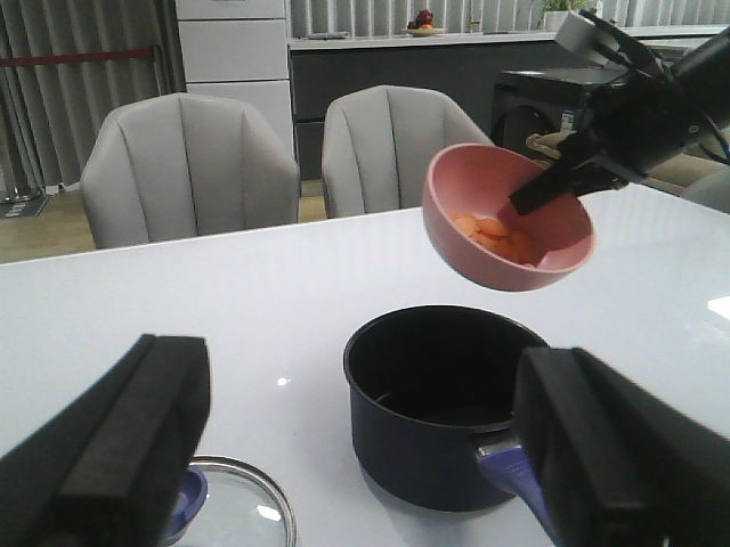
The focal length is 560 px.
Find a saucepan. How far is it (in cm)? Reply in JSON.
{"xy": [429, 369], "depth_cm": 54.0}
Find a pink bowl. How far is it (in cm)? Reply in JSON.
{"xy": [472, 177], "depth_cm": 46.3}
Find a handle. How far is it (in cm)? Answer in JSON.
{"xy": [505, 467], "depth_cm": 34.2}
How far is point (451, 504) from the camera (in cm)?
40.6
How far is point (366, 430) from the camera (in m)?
0.42
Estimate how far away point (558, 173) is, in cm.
42.7
